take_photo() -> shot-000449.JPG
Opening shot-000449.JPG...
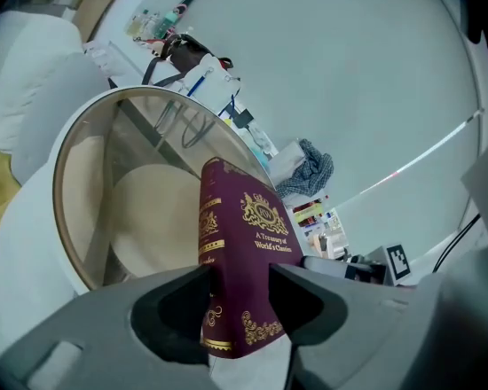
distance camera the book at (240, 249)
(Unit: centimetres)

11.1 centimeters

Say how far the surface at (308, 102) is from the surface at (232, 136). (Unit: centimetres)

48.6 centimeters

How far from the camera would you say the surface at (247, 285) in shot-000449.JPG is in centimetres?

9.7 centimeters

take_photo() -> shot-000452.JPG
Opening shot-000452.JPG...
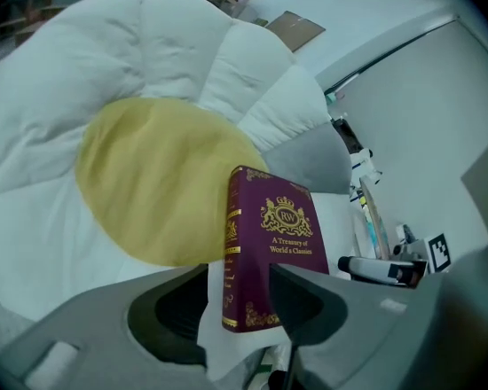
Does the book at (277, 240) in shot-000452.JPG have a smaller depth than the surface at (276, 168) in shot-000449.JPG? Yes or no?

Yes

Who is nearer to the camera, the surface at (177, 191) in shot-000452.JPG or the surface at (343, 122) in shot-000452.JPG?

The surface at (177, 191) in shot-000452.JPG

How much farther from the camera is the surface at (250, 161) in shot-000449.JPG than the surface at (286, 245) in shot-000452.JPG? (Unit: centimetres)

43.8 centimeters

